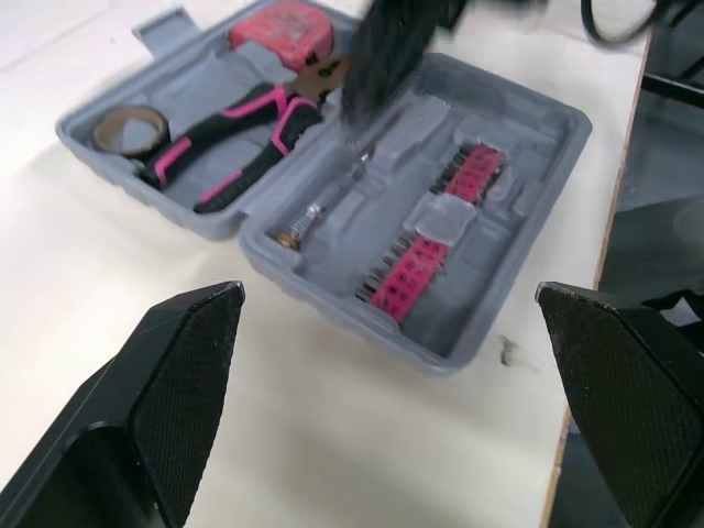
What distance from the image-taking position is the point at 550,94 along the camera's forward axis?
0.309m

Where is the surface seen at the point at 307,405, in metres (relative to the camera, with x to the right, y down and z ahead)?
(-0.018, 0.060, 0.179)

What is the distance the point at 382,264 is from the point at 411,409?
0.068 meters

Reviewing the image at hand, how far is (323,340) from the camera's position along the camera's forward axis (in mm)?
195

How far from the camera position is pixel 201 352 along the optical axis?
77mm

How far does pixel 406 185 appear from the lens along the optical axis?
23.9 cm

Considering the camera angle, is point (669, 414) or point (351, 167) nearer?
point (669, 414)

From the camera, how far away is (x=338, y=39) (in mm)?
308

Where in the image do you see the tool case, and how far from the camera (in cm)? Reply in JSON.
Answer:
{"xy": [527, 143], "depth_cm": 26.2}

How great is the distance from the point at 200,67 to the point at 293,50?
0.061 m

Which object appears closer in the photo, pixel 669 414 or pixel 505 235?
pixel 669 414

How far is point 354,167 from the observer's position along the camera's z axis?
0.784ft

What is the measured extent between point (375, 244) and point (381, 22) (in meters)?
0.104

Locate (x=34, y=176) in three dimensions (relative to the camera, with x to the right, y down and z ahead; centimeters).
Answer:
(-17.3, -4.6, 23.4)

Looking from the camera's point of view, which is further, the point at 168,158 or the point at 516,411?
the point at 168,158

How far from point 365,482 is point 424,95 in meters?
0.225

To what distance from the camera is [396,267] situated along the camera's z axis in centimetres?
20.0

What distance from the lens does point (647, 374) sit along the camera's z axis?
0.067 meters

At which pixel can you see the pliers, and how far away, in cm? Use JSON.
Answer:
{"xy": [223, 124], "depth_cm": 24.7}
